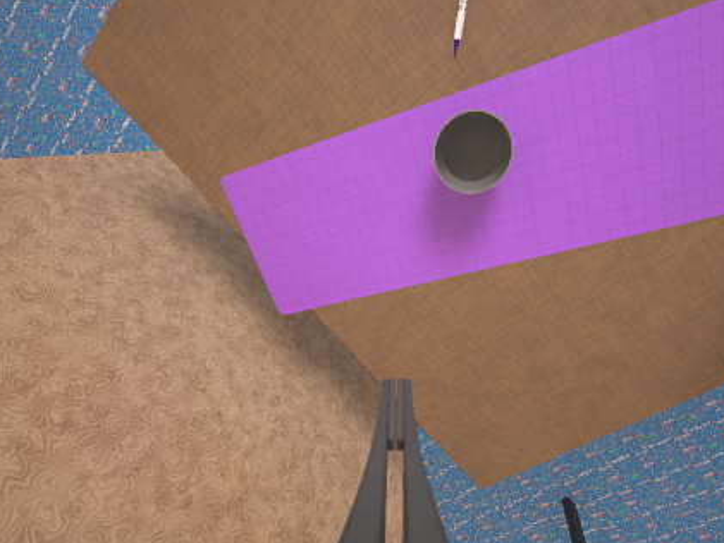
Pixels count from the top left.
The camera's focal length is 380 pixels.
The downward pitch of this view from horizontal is 65 deg.
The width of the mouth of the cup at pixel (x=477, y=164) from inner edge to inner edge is 79 millimetres.
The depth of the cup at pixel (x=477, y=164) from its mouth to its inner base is 59 millimetres.
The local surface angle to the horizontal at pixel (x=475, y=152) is 0 deg.
